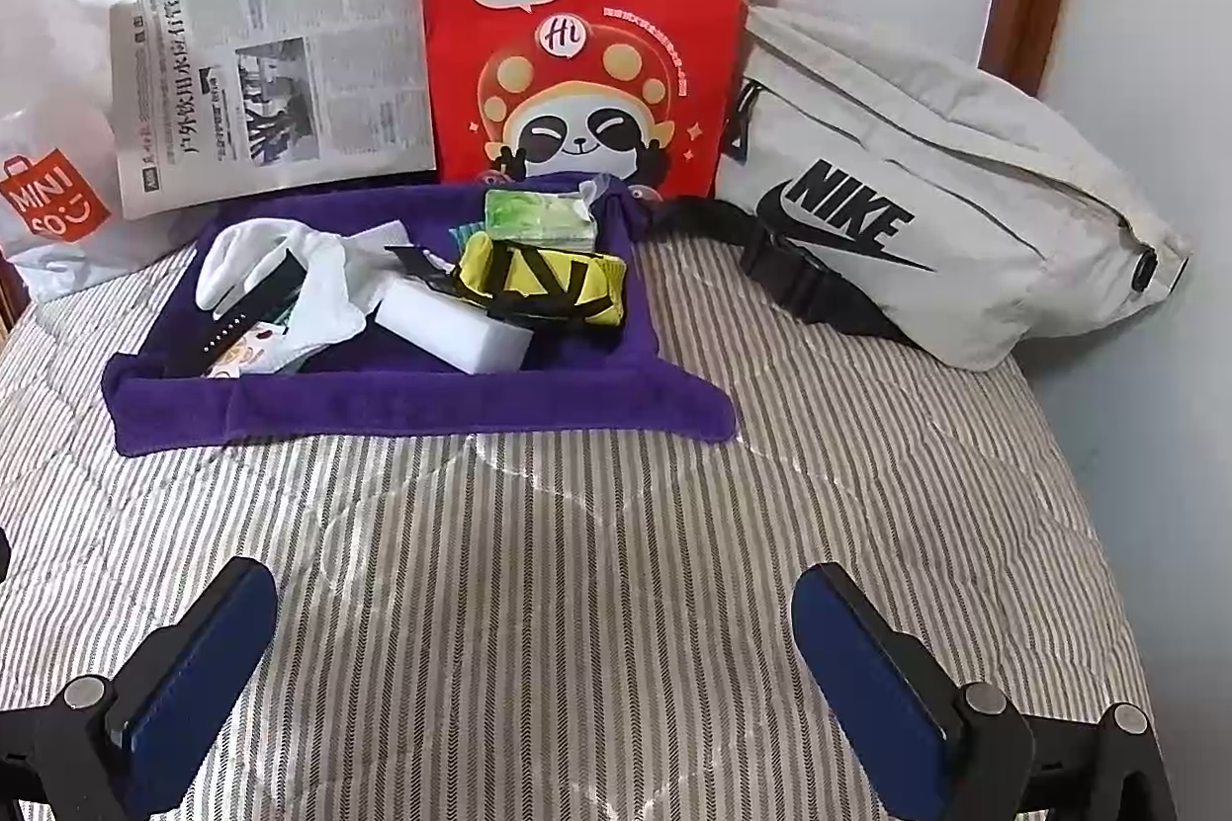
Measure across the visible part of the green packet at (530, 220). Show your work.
Physical span ≈ 7.5 cm
Edge pixels: (484, 220), (595, 221)
Span in the image = √((595 - 484)² + (221 - 220)²) = 111 px
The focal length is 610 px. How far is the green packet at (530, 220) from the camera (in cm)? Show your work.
Depth = focal length × physical span / span in the image = 610 × 7.5 / 111 = 41.2 cm
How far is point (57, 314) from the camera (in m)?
0.439
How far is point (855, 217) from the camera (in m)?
0.370
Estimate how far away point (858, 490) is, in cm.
31.4
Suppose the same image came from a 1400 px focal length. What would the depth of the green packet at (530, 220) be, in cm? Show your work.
Depth = focal length × physical span / span in the image = 1400 × 7.5 / 111 = 94.6 cm
